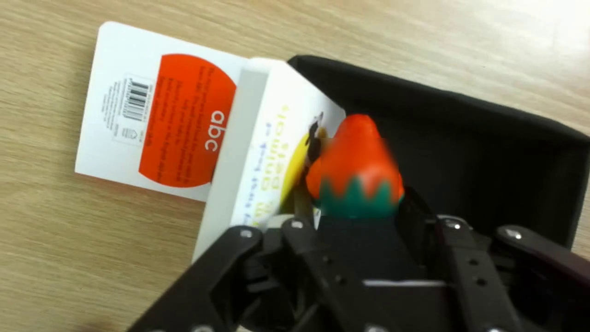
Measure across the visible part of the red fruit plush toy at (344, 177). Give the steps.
True size ≈ 4.0 cm
Edges: (311, 195), (391, 154)
Size in the image = √((391 − 311)² + (195 − 154)²) = 90 px
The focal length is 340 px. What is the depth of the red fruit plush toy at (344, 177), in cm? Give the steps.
Depth = focal length × true size ÷ size in the image = 340 × 4.0 ÷ 90 = 15.1 cm
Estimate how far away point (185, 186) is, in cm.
20.6
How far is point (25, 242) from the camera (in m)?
0.211
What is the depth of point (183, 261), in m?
0.222
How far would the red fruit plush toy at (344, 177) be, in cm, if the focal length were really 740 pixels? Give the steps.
Depth = focal length × true size ÷ size in the image = 740 × 4.0 ÷ 90 = 32.9 cm
